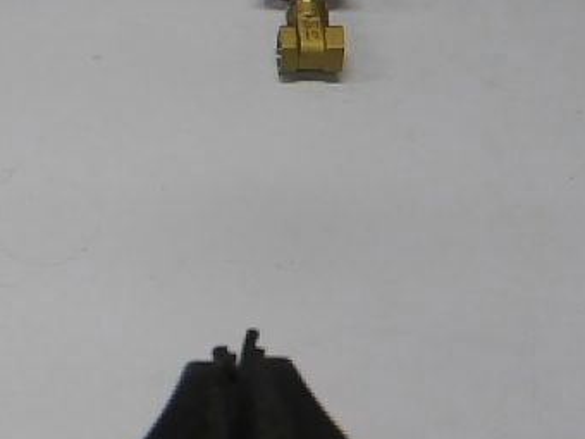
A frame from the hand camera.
how far past point (x=234, y=370) is point (x=434, y=276), depth-wise 277 mm
Estimate, in the real 3D scene, the distance from point (x=124, y=321) to point (x=332, y=321). 92 mm
Estimate the camera's range to point (x=104, y=24). 476 mm
Could you work out the distance between point (x=501, y=340) and point (x=234, y=370)? 280 mm
